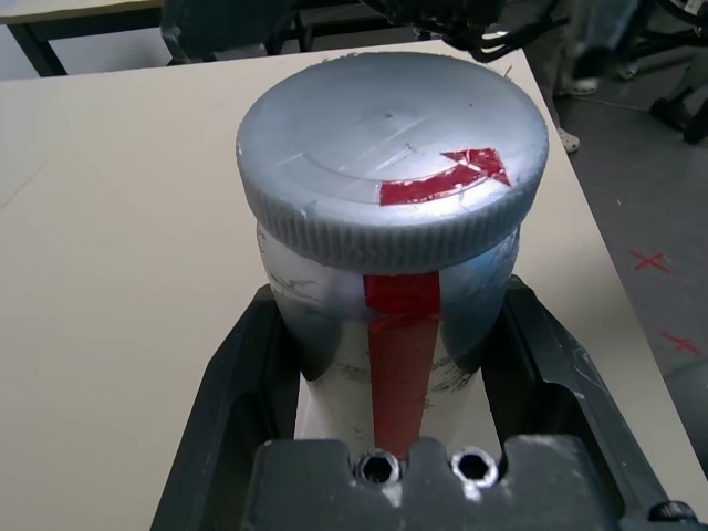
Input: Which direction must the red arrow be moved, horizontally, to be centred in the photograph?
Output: Left.
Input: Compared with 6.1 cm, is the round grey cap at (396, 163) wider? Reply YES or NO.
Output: NO.
